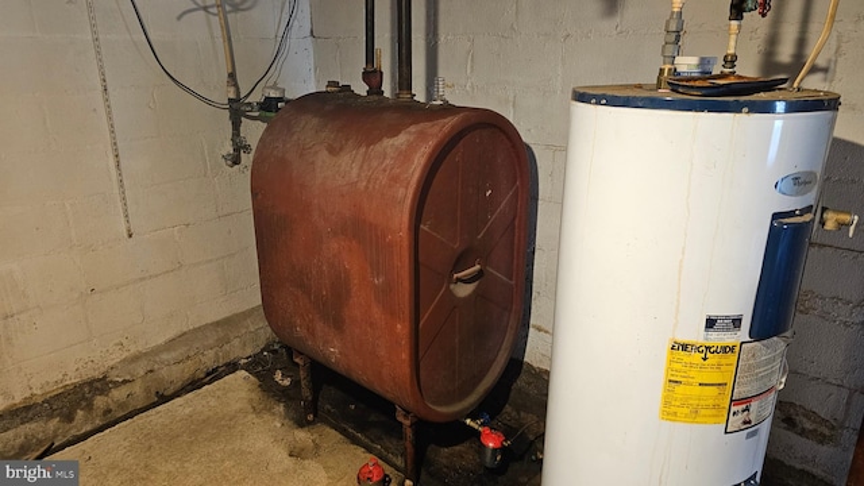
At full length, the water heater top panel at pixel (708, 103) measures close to 0.58m.
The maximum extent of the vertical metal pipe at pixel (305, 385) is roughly 0.27m.
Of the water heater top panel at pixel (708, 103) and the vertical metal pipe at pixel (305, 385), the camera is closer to the water heater top panel.
